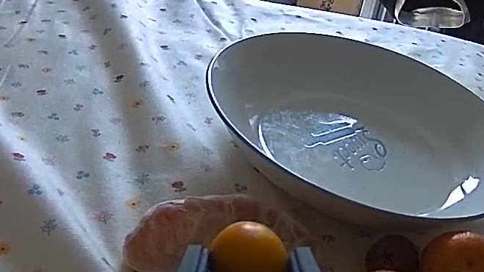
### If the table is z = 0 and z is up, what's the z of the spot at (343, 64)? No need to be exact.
about 1 inch

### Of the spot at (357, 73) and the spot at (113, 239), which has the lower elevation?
the spot at (113, 239)

